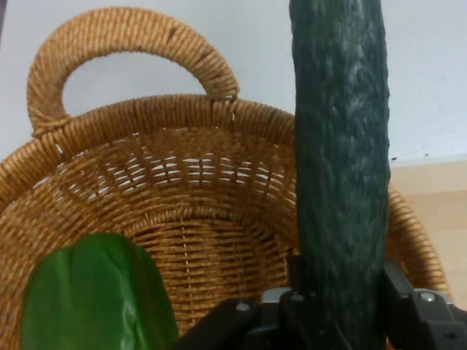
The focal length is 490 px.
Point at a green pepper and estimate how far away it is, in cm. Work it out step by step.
Location: (89, 313)
Endpoints: (23, 311), (173, 311)
Apparent size = 173 - 23 = 150 px
Real size ≈ 7.7 cm
Depth = focal length * real size / apparent size = 490 * 7.7 / 150 = 25.2 cm
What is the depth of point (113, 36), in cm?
22.9
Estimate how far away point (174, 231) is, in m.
0.311
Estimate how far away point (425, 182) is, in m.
0.314
